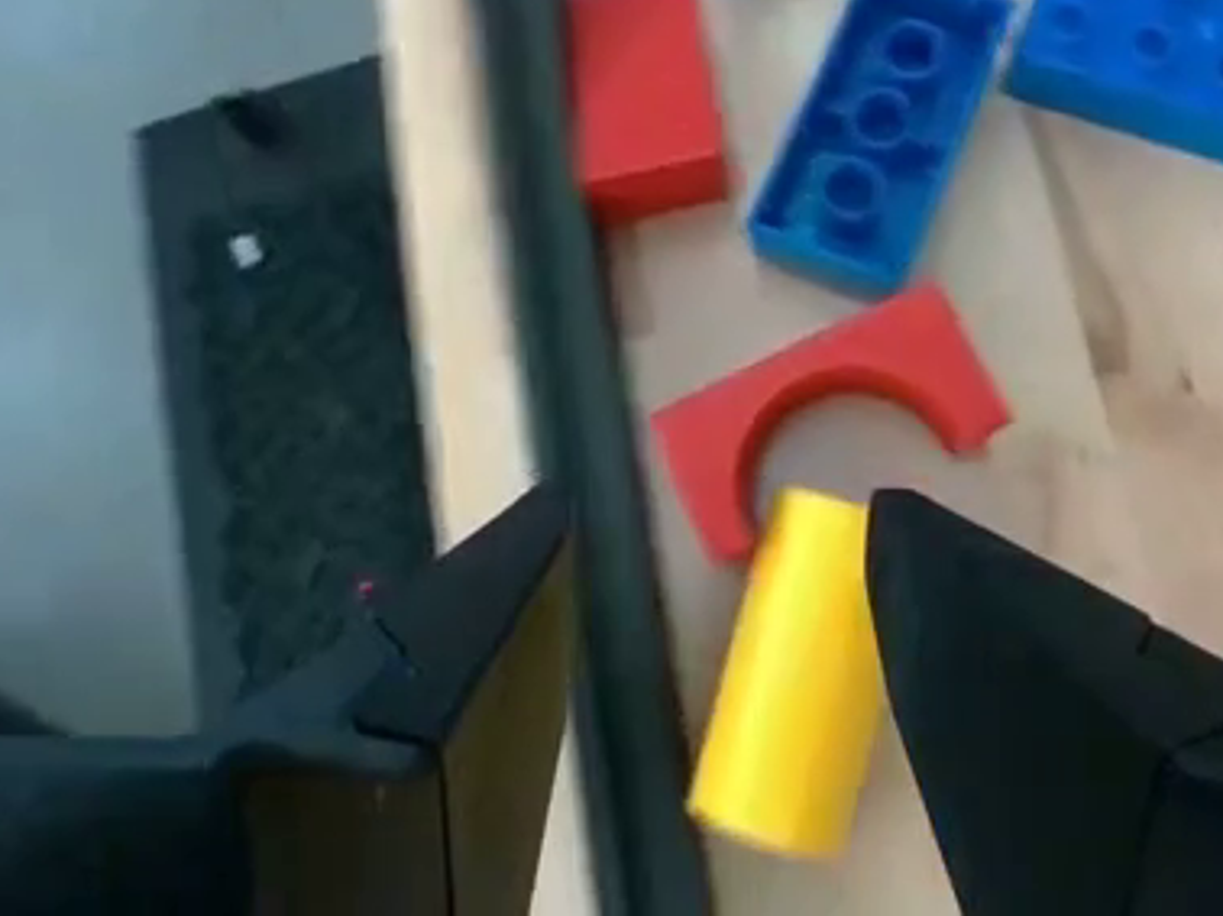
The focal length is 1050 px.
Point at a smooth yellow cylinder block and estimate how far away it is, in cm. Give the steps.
Position in the image: (800, 687)
Opposite edges: (760, 845), (854, 505)
Span in pixels = √((854 - 760)² + (845 - 505)²) = 353 px
Real span ≈ 6.0 cm
Depth = focal length · real span / span in pixels = 1050 · 6.0 / 353 = 17.8 cm
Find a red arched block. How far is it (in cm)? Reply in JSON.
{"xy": [894, 354], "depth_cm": 19.1}
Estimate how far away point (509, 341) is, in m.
0.222
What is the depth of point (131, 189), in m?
1.287
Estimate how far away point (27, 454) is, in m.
1.233
